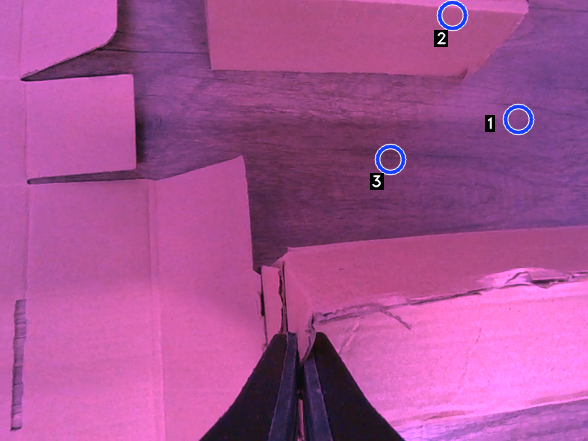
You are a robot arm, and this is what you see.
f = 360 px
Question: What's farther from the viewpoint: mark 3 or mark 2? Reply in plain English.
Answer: That would be mark 3.

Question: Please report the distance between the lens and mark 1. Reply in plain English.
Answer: It's roughly 26.3 centimetres from the lens.

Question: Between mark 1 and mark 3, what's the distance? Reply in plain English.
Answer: approx 11.1 centimetres

